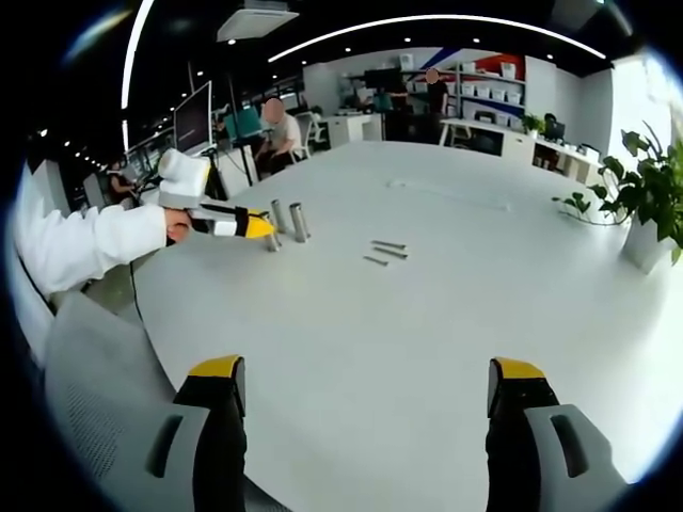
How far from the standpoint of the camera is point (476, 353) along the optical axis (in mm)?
190

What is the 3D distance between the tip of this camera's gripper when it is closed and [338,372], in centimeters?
8.4

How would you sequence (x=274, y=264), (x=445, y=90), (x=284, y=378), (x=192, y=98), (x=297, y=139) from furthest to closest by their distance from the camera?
(x=445, y=90), (x=297, y=139), (x=192, y=98), (x=274, y=264), (x=284, y=378)

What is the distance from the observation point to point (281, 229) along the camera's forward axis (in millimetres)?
398

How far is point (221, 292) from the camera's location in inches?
11.51

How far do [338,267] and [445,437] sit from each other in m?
0.246

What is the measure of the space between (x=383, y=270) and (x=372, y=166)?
0.485 m

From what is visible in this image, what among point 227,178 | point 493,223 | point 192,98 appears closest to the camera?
point 493,223

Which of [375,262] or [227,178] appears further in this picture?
[227,178]

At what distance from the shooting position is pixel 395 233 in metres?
0.364

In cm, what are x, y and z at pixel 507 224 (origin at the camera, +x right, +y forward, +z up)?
(29.2, 36.1, 7.1)

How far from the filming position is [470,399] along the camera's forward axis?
0.155 m

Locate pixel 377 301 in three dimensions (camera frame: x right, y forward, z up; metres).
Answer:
(0.026, 0.260, -0.046)

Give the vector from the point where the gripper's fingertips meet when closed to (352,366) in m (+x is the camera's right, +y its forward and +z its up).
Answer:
(-0.006, 0.074, -0.037)

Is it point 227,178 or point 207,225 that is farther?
point 227,178

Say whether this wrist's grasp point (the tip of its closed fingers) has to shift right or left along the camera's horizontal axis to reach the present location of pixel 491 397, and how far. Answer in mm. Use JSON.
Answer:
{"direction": "right", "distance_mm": 43}

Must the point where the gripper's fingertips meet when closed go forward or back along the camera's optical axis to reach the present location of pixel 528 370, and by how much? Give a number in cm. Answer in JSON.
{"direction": "back", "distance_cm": 7.0}

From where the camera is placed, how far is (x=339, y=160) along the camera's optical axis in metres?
0.775

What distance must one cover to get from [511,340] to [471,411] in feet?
0.303

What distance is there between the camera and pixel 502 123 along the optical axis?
331.9 centimetres

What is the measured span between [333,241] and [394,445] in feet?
0.972

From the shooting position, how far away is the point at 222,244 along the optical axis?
0.399 metres

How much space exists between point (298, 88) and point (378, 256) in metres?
5.625

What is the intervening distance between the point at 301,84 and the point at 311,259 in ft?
18.489

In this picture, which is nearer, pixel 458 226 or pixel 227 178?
pixel 458 226

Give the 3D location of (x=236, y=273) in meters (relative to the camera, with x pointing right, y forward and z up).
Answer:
(-0.187, 0.325, -0.019)

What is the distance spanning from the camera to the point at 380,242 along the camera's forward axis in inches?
13.60
